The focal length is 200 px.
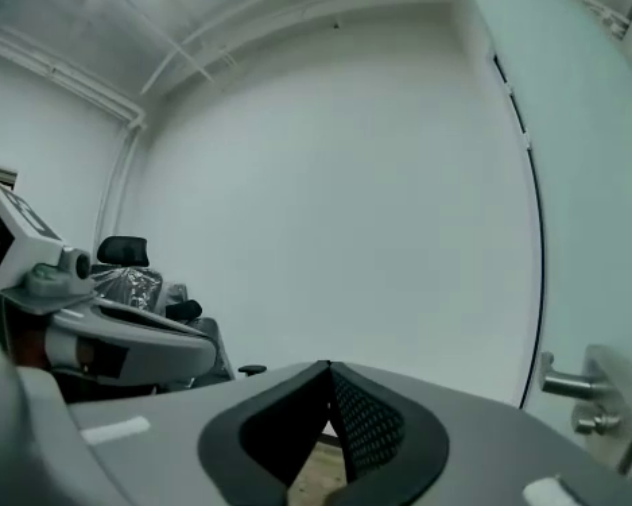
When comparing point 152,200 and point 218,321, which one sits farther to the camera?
point 152,200

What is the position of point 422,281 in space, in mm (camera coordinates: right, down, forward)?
(471, 122, 822)

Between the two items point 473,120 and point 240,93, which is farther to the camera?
point 240,93

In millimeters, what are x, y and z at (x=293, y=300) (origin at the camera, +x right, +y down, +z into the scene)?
(-124, 250, 1062)

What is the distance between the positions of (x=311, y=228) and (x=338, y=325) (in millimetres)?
518

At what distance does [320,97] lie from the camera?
3.920 feet

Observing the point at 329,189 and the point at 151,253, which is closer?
the point at 329,189

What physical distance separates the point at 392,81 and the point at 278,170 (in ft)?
3.033

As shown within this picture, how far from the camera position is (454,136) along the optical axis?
84.2 centimetres

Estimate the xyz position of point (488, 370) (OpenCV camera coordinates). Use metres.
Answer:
(0.740, 0.502, 0.617)

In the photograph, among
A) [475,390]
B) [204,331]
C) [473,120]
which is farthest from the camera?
[204,331]

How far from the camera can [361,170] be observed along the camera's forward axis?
3.334 feet

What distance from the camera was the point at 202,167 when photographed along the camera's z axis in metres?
1.516

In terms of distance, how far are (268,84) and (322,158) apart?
0.986 metres

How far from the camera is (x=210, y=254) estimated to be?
134.0 centimetres

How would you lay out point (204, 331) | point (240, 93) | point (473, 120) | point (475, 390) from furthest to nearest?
point (240, 93) > point (204, 331) > point (473, 120) > point (475, 390)

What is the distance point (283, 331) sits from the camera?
1.059m

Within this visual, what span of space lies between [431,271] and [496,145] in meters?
0.747

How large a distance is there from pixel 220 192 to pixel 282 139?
569 mm

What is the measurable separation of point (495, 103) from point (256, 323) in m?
1.826

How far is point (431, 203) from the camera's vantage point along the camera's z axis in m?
0.853

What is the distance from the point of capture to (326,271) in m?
1.011

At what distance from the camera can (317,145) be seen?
1.141 metres
